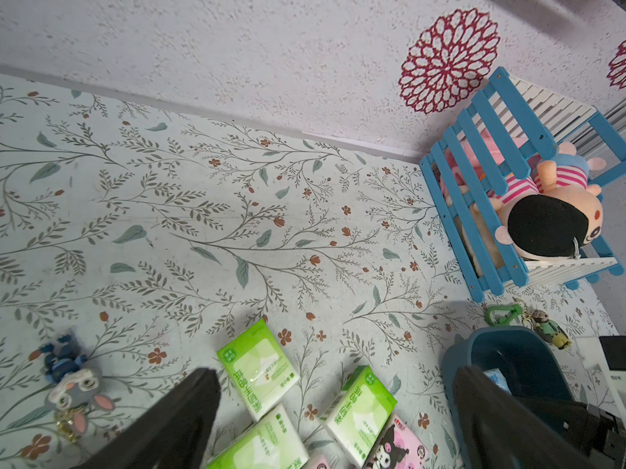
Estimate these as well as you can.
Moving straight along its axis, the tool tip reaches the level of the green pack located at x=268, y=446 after 7.2 centimeters.
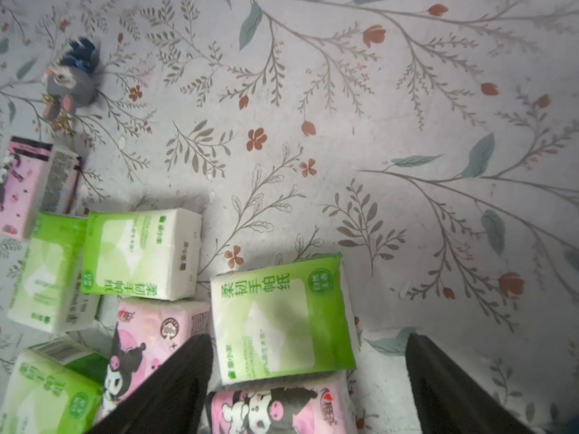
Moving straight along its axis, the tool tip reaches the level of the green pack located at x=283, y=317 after 2.7 centimeters.
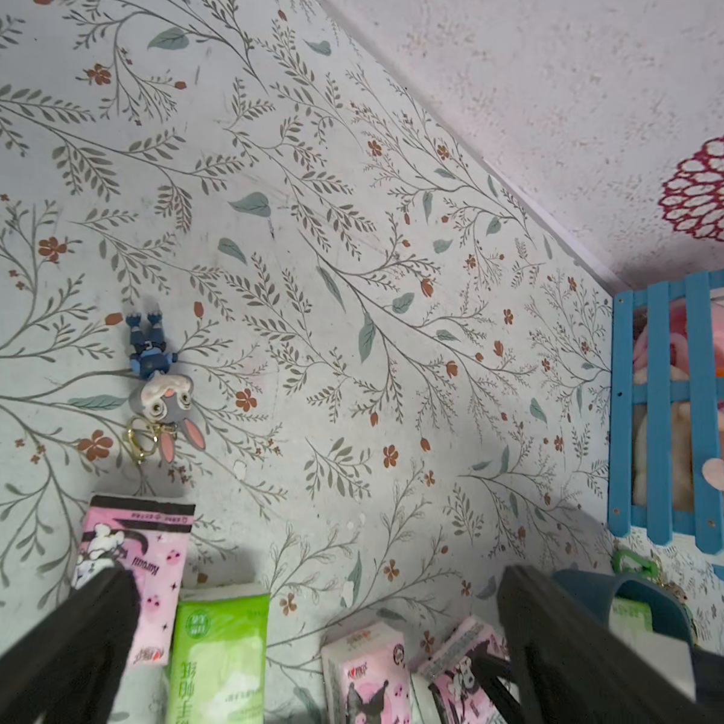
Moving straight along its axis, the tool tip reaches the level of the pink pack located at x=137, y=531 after 8.4 centimeters.
